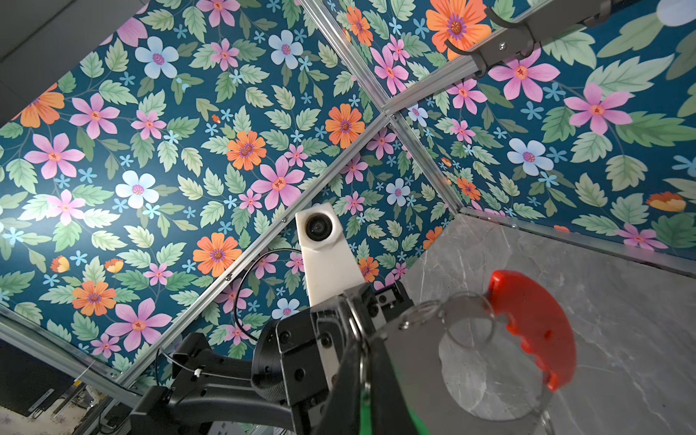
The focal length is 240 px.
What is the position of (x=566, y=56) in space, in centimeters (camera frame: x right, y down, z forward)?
(25.9, -18.7, 31.5)

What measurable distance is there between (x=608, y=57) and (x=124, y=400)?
46.05 inches

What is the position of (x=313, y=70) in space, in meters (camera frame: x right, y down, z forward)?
(-0.145, -0.367, 0.685)

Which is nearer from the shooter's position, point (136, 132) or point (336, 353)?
point (336, 353)

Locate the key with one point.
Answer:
[364, 414]

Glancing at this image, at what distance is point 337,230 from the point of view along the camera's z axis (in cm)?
20.1

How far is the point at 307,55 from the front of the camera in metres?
0.674

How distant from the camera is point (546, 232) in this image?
0.554 metres

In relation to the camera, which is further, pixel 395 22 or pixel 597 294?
pixel 395 22

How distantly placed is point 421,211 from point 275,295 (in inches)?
21.39

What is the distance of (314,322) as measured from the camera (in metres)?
0.168

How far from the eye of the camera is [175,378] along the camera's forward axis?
284 mm

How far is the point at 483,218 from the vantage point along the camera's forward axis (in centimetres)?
73.3

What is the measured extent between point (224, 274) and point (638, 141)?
0.866 metres

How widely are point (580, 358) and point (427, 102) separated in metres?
0.538

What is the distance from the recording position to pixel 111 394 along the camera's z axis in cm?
62.8

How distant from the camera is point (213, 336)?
2.353 ft
